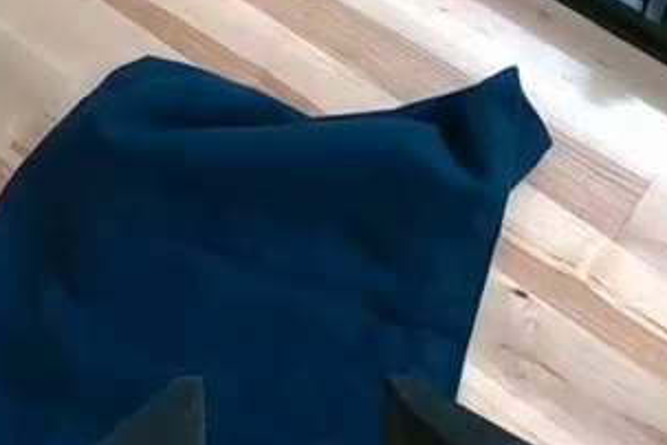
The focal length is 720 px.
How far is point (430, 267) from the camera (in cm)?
31.2
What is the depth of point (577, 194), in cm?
33.4
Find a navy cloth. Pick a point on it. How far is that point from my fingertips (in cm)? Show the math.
Where the fingertips would meet: at (304, 406), depth ≈ 10.9 cm
Navy cloth: at (221, 305), depth ≈ 30.9 cm
Ahead = object depth − fingertip depth = 30.9 − 10.9 = 20.0 cm
Right of the fingertips ≈ -1.7 cm
Down from the fingertips ≈ -1.0 cm
Straight-line distance = √(ahead² + right² + down²) = √(20.0² + (-1.7)² + (-1.0)²) = 20.1 cm
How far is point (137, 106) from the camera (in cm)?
31.5
